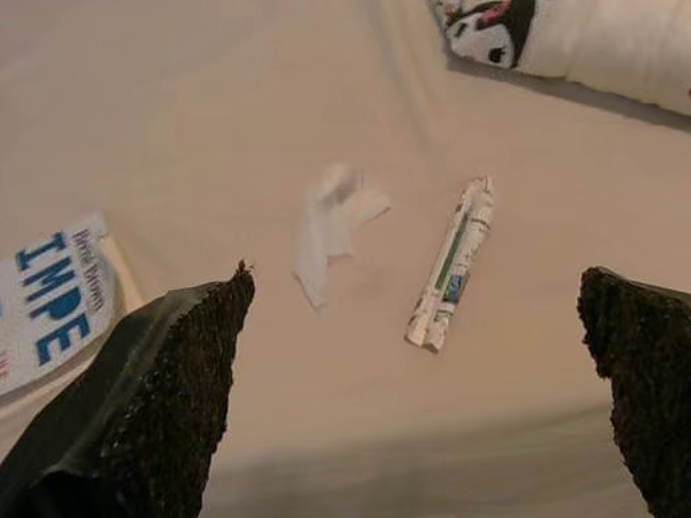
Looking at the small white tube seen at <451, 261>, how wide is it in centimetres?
2.5 cm
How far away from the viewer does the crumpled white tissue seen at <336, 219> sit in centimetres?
43.2 cm
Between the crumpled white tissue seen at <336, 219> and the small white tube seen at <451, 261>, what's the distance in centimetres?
9.9 cm
